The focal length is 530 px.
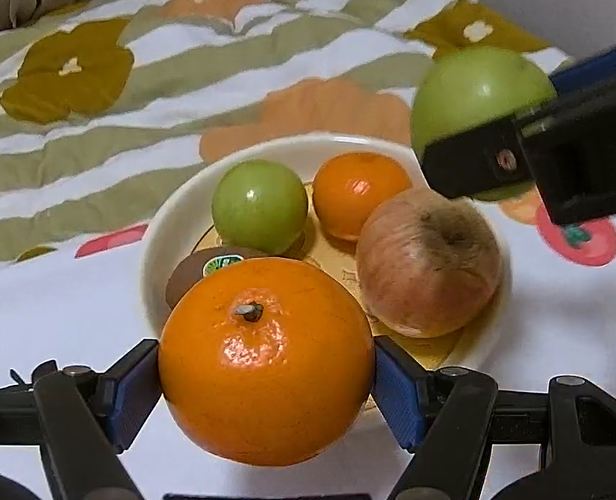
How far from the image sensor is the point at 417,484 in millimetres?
69

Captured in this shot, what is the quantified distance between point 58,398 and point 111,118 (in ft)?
2.401

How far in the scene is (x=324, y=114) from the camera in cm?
69.7

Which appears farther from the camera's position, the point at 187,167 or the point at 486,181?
the point at 187,167

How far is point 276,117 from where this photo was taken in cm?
70.6

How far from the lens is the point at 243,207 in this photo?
28.5 cm

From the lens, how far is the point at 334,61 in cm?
75.4

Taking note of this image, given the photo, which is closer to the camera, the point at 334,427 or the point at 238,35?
the point at 334,427

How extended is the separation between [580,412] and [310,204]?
25.8 centimetres

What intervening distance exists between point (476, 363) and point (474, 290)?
33 mm

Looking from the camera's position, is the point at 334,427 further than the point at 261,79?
No

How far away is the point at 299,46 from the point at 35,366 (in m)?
0.642

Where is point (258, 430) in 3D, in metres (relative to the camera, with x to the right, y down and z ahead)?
(-0.011, 0.043, 0.121)

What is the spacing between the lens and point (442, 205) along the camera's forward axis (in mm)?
246

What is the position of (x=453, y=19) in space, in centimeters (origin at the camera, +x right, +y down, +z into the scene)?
(26.0, -39.8, 84.0)

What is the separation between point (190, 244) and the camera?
1.027 feet

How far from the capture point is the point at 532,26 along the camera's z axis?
106.3 centimetres
